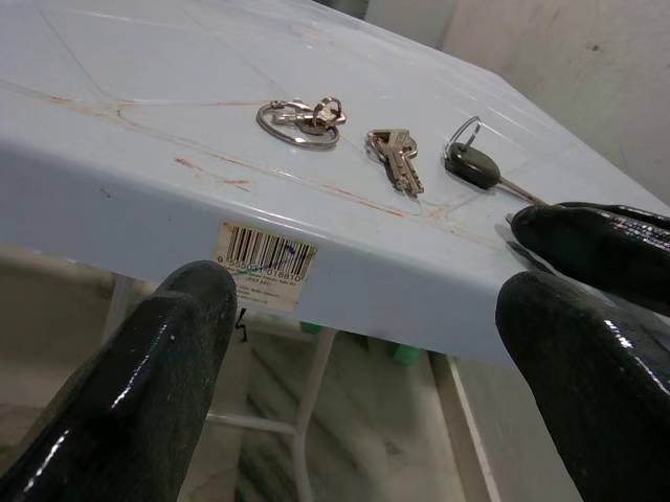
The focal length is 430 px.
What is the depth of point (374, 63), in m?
0.462
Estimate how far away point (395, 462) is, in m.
0.904
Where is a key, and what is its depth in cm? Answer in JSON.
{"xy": [394, 145], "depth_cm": 23.4}
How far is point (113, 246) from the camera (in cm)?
15.0
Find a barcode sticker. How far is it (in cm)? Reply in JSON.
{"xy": [268, 264], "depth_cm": 15.9}
